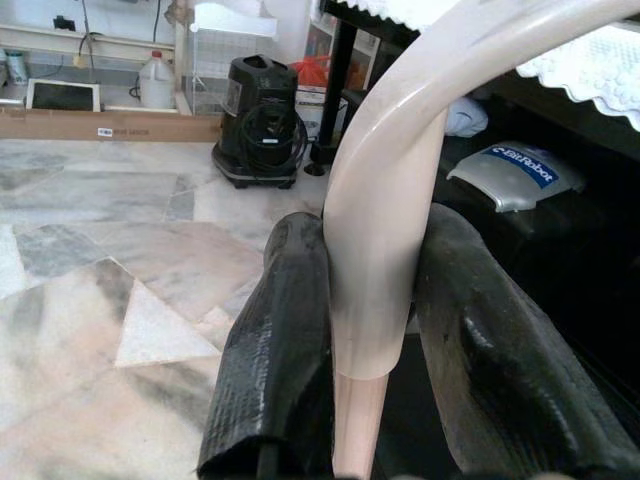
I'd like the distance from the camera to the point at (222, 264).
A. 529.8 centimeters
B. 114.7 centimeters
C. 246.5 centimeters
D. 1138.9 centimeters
B

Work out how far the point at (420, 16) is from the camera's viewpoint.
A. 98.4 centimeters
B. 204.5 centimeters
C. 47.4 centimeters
A

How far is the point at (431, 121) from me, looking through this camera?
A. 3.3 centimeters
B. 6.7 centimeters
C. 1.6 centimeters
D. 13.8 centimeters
B

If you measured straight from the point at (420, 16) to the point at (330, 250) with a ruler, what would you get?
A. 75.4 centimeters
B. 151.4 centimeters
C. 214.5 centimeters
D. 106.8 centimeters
D

